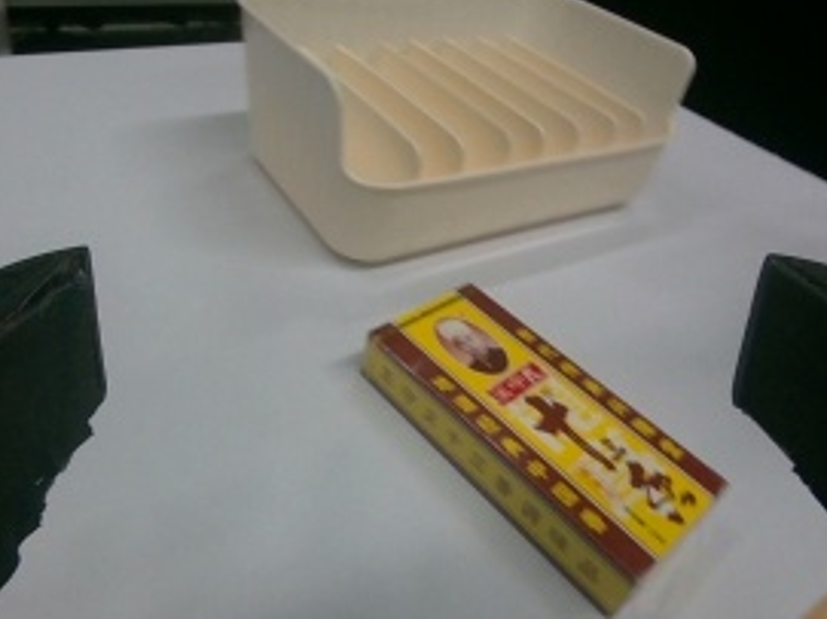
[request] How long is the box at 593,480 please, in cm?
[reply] I make the box at 593,480 about 11.6 cm.
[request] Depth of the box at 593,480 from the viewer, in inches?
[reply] Depth: 8.3 in.
